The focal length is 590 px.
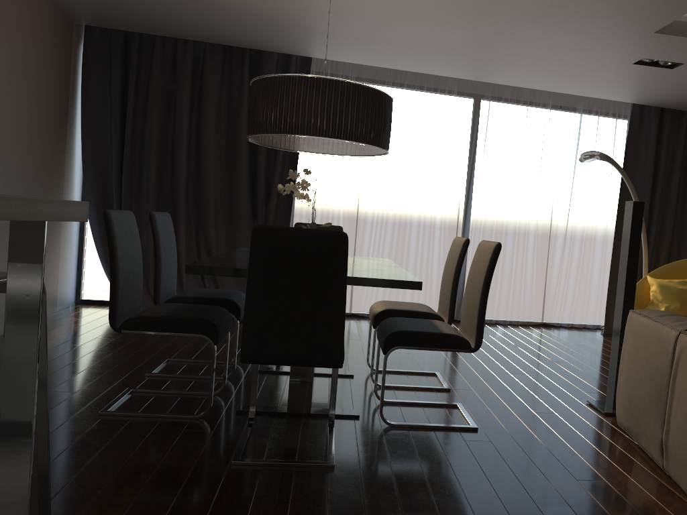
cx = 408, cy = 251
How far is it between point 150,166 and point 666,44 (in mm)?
4459

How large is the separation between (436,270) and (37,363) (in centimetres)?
526

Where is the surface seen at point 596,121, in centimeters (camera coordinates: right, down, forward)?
(212, -147, 665)

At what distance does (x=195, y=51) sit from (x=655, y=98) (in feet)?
14.9

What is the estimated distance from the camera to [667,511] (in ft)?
7.44

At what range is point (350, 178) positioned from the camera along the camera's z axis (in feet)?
20.0

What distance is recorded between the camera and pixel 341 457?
8.25 ft

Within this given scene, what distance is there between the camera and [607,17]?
3.93m

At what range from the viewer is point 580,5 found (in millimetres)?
3751

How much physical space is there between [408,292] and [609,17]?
3.39 metres

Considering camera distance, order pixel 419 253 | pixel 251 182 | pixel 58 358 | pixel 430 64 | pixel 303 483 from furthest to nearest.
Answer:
pixel 419 253
pixel 251 182
pixel 430 64
pixel 58 358
pixel 303 483

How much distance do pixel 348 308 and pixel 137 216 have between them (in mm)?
2215

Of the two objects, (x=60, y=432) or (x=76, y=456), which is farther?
(x=60, y=432)

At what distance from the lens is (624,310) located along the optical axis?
11.6ft

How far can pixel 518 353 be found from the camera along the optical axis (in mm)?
5081

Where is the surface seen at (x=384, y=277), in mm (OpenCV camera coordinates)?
(-113, 119, 2745)

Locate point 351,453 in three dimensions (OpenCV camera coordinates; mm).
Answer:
(-247, 879, 2567)

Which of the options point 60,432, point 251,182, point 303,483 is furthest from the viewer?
point 251,182

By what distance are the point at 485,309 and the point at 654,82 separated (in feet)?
11.6

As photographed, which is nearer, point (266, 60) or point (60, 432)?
point (60, 432)

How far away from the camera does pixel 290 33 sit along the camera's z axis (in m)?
4.86

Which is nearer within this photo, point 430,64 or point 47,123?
point 47,123

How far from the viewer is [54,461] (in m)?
2.25
